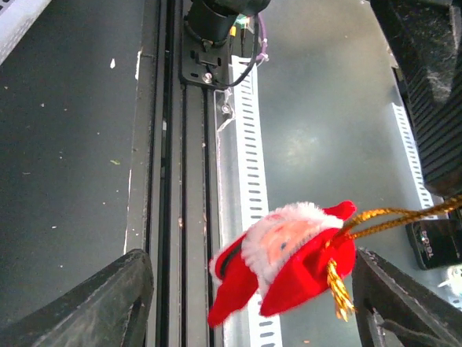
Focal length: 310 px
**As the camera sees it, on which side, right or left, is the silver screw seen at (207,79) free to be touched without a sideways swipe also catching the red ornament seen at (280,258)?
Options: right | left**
left

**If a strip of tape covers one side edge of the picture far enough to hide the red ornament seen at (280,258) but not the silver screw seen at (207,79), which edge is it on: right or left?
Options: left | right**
right

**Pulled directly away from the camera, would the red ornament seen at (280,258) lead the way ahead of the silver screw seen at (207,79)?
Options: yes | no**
no

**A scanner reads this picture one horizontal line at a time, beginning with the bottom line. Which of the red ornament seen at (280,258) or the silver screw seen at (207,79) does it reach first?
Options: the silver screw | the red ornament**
the red ornament

